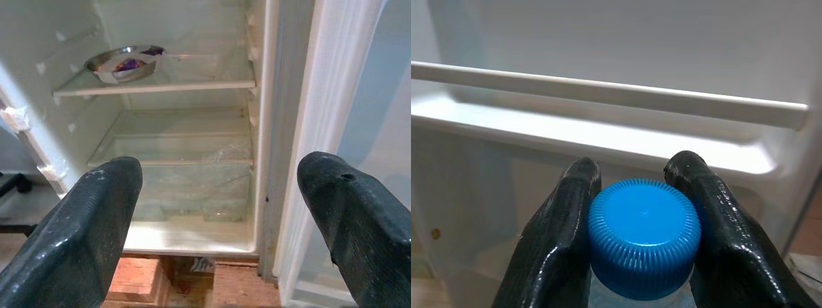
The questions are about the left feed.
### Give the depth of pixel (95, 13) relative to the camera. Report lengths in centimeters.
About 64.3 centimeters

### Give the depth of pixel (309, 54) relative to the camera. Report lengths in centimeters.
About 22.0 centimeters

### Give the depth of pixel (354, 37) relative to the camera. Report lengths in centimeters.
About 18.2 centimeters

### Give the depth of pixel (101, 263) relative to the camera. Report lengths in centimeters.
About 6.8 centimeters

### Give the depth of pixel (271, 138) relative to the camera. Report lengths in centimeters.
About 36.5 centimeters

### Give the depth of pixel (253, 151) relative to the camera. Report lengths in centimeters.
About 57.4 centimeters

